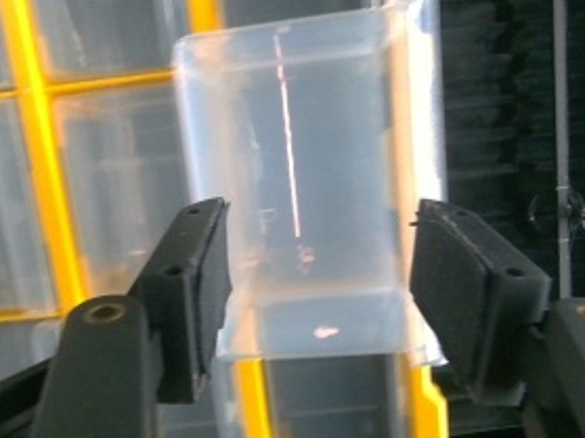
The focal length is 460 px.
Which object lies further away from the lens, the point at column 508, row 189 or the point at column 107, row 177?
=> the point at column 508, row 189
Which object lies further away from the lens, the point at column 103, row 216 or the point at column 523, row 42?
=> the point at column 523, row 42
What's the distance to the point at column 42, row 53 from the camera position in mm?
=> 232 mm
Check: the point at column 263, row 432 nearer than 200 mm to camera?
=> nope
At what distance from the camera does the point at column 30, row 141 appear in mm?
=> 235 mm
I need the actual distance from the point at column 107, row 177 to the point at column 30, row 141, not the on-screen one. (in mm)
=> 43 mm
What's the straight distance from the point at column 103, row 216 over to the point at column 508, row 189 in mm?
=> 2174 mm
Estimate how far the point at column 263, row 432 lies from the point at column 523, row 42 in the physical scene. (in mm)
=> 2226 mm
